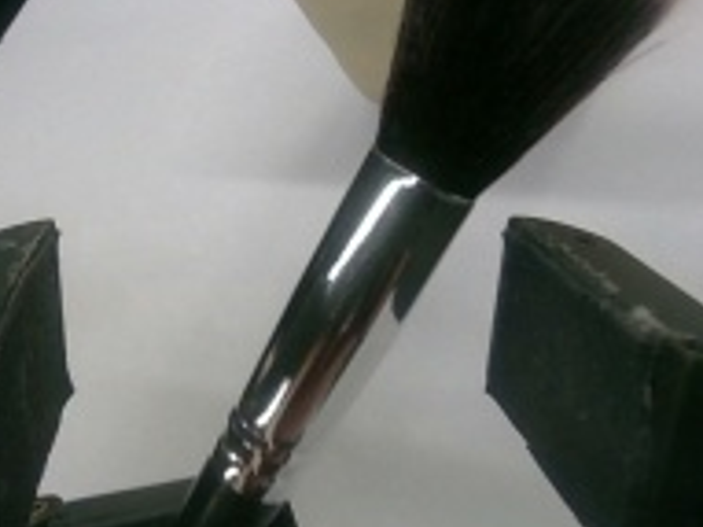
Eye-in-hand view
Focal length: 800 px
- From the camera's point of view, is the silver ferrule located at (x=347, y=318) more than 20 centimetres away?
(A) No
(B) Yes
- (A)
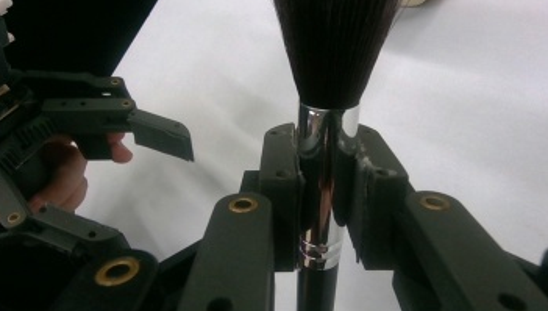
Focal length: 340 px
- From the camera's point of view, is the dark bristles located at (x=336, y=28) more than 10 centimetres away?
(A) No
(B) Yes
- (A)
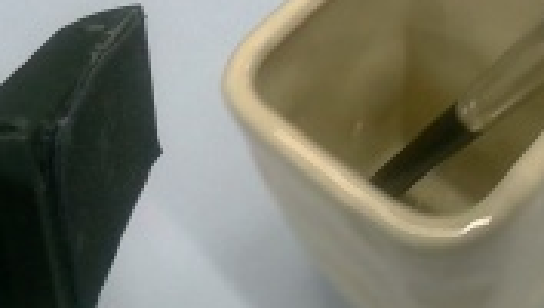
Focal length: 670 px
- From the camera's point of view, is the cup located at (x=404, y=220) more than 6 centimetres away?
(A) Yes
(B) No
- (A)
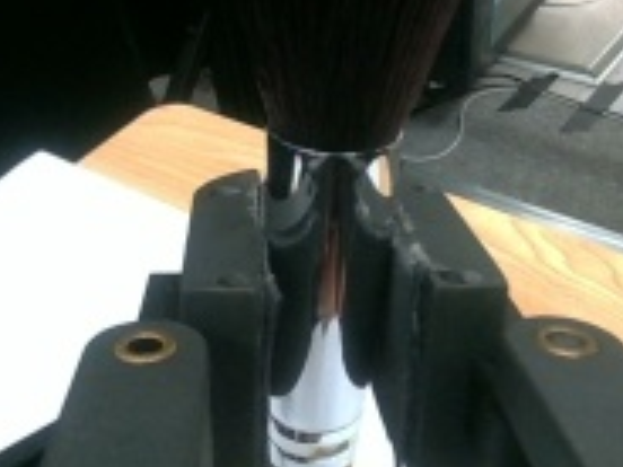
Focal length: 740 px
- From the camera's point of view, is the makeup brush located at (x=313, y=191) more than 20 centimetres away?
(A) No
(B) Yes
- (A)
